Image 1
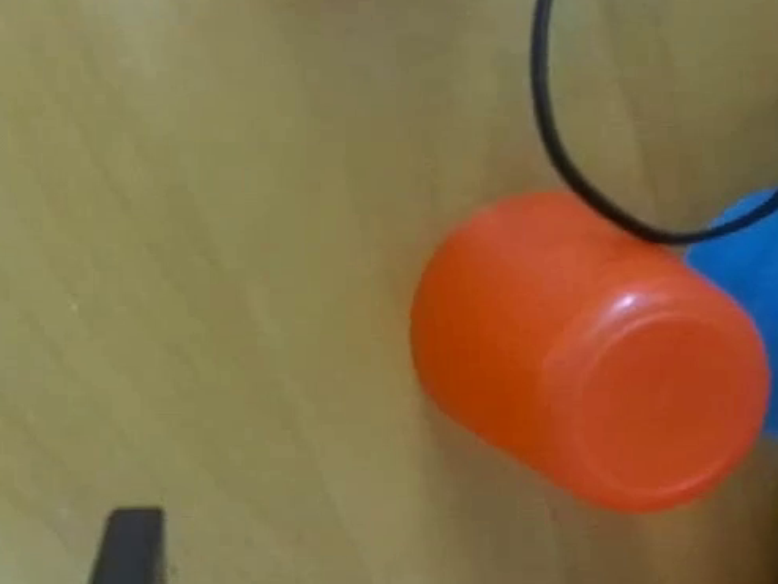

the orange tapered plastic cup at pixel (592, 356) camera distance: 10 in
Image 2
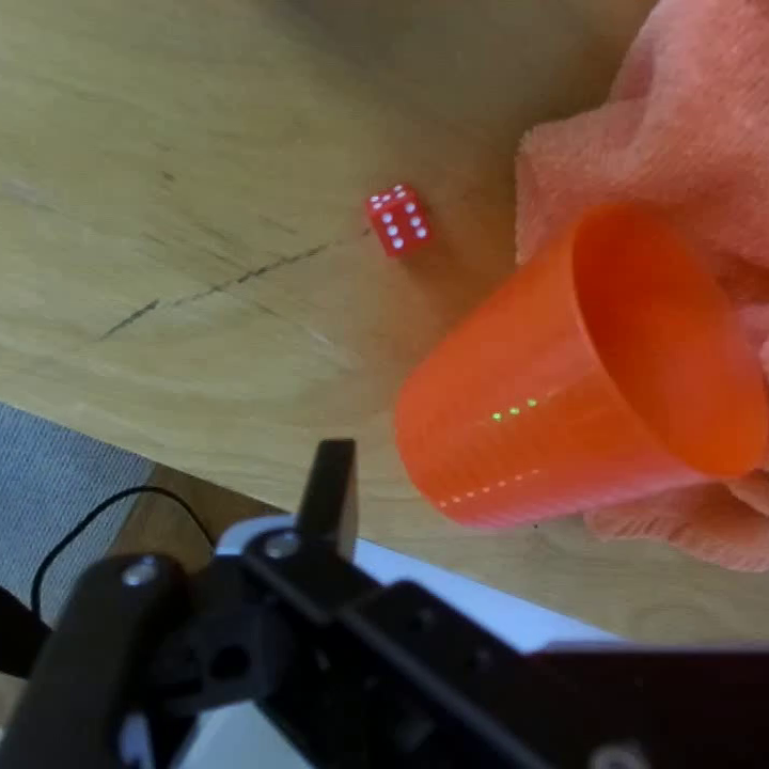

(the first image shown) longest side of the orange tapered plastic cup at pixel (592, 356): 4 in
